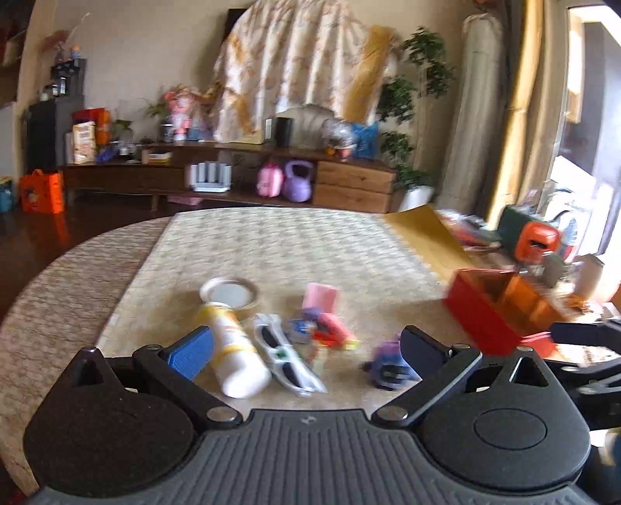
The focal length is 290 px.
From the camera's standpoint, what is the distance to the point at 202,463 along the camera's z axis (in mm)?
43

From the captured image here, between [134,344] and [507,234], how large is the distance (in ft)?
2.91

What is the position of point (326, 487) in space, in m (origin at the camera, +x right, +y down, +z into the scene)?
(0.003, 0.040, 0.039)

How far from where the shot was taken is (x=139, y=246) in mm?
485

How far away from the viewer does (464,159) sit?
5.412 feet

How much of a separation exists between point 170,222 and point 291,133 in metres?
1.53

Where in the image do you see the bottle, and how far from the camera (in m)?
(235,356), 0.247 m

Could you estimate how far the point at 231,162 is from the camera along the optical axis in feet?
6.53

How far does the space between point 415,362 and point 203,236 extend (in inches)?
19.94

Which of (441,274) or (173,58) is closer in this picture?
(441,274)

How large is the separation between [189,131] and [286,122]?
710mm

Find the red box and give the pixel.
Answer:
(500,306)

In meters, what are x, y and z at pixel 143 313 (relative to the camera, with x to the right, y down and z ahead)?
(-0.214, 0.071, 0.332)

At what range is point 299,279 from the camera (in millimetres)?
463

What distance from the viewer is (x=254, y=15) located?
4.679ft

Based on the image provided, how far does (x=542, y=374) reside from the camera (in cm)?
6.3

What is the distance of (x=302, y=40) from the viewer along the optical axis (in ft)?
5.01

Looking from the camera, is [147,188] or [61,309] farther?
[147,188]
